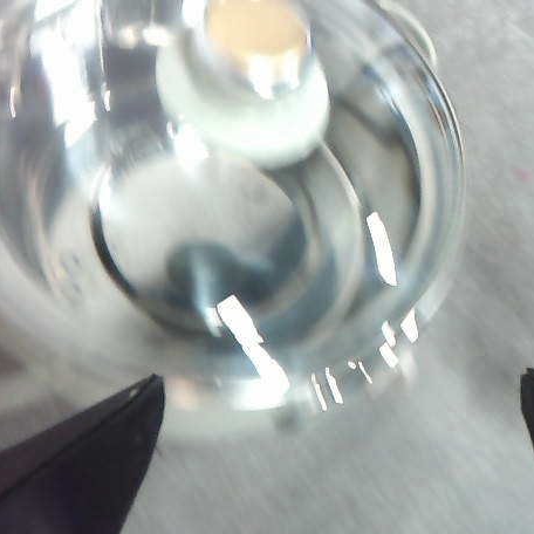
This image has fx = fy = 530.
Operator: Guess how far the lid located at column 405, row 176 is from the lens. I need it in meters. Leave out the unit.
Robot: 0.312
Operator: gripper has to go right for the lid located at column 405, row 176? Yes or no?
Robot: Yes
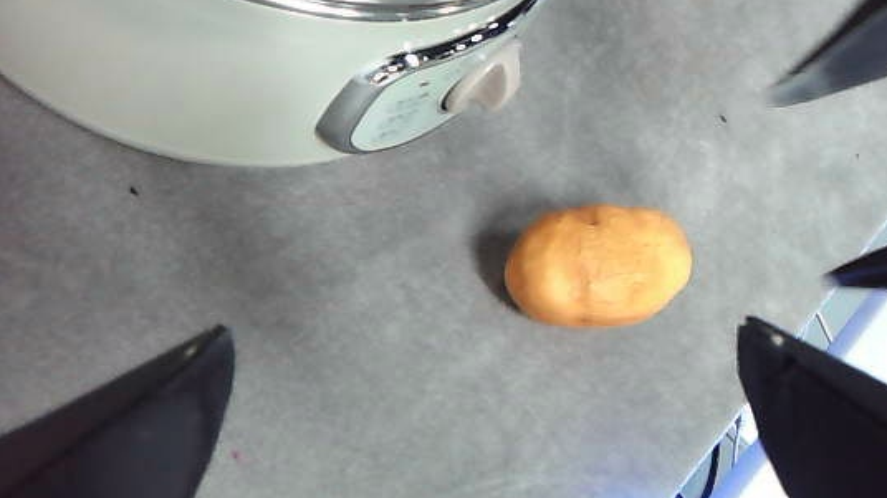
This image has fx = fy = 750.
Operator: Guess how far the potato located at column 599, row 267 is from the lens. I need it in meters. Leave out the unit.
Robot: 0.348
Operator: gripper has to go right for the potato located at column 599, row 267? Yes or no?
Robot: Yes
